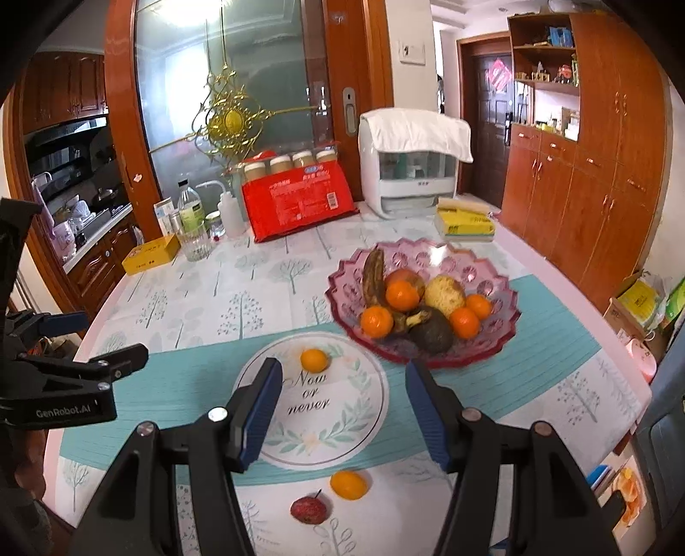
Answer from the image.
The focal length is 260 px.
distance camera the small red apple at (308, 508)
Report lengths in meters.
about 0.179 m
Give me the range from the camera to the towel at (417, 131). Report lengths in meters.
about 0.535 m
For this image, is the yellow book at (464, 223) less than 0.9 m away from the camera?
yep
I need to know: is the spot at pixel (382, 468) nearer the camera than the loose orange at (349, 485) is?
nope
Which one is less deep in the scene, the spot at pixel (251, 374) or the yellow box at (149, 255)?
the spot at pixel (251, 374)
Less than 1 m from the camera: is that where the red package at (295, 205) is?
yep
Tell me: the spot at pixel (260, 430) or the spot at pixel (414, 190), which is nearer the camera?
the spot at pixel (260, 430)
